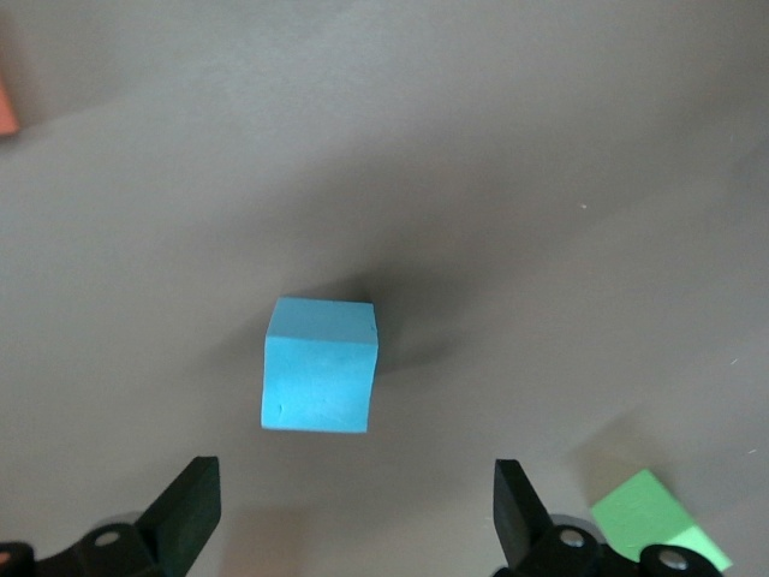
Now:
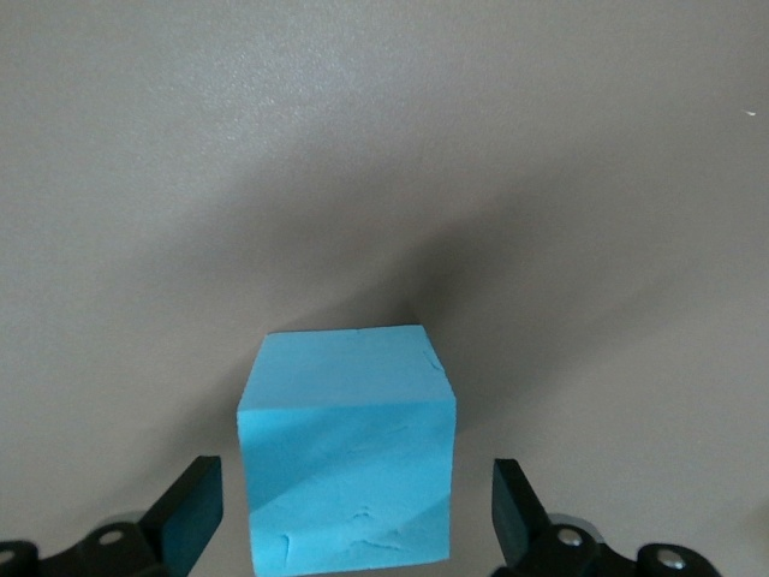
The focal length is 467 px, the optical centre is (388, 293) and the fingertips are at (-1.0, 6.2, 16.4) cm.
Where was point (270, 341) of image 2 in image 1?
[282, 301]
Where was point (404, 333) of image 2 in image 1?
[361, 307]
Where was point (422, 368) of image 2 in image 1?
[365, 328]
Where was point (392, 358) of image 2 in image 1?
[350, 320]
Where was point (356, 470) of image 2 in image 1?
[322, 376]
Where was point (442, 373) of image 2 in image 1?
[375, 332]
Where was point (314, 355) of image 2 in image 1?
[307, 312]
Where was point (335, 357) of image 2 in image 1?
[319, 315]
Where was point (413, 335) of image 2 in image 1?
[366, 309]
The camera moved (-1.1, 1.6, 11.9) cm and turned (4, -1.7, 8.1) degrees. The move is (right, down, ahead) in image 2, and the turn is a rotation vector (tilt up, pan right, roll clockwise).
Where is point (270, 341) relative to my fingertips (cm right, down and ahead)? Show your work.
Same point in image 1: (282, 301)
Lens distortion: small, but the point shifts too little to triangulate reliably
Depth by eye ≈ 17.3 cm
Right of the camera = (x - centre x) × depth / focal length = (270 - 388) × 17.3 / 467 = -4.4 cm
Down from the camera = (y - centre y) × depth / focal length = (341 - 293) × 17.3 / 467 = 1.8 cm
Offset = (right, down, depth) - fingertips = (-4.4, 1.8, 17.3) - (-1.0, 6.2, 16.4) = (-3.4, -4.4, 0.9) cm
Is that point where the fingertips would close? no
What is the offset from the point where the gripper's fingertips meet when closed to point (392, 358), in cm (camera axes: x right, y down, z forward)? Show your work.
Same point in image 1: (350, 320)
Lens distortion: small, but the point shifts too little to triangulate reliably
Depth by eye ≈ 15.4 cm
Right of the camera = (x - centre x) × depth / focal length = (392 - 388) × 15.4 / 467 = 0.1 cm
Down from the camera = (y - centre y) × depth / focal length = (358 - 293) × 15.4 / 467 = 2.1 cm
Offset = (right, down, depth) - fingertips = (0.1, 2.1, 15.4) - (-1.0, 6.2, 16.4) = (1.1, -4.1, -1.0) cm
Is that point where the fingertips would close? no
